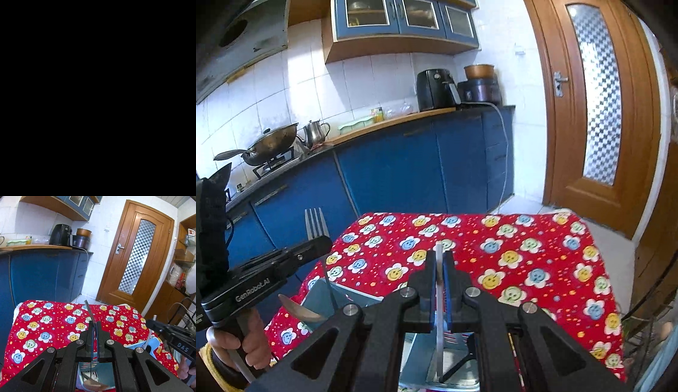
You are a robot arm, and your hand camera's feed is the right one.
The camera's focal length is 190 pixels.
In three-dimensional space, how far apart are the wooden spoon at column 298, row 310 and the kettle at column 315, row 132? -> 98.7 centimeters
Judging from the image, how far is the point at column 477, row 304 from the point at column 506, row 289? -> 20.0 centimeters
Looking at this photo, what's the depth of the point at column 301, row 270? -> 59.6 centimeters
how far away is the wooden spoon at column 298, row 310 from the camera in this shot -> 12.2 centimeters
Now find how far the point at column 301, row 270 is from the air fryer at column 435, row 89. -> 117.4 centimeters
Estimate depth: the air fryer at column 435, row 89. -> 93.6 centimeters
